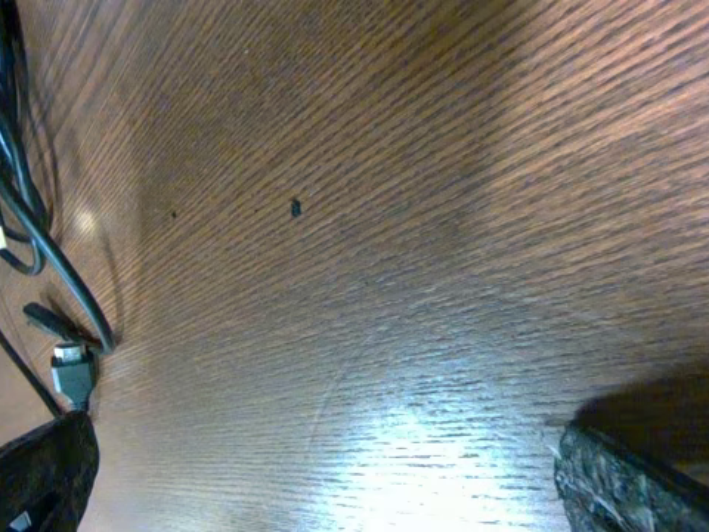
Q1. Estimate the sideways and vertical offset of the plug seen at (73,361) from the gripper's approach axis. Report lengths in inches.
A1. Left 5.9 in, then down 3.6 in

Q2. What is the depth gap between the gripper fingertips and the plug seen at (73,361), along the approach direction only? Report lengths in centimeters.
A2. 15.1 cm

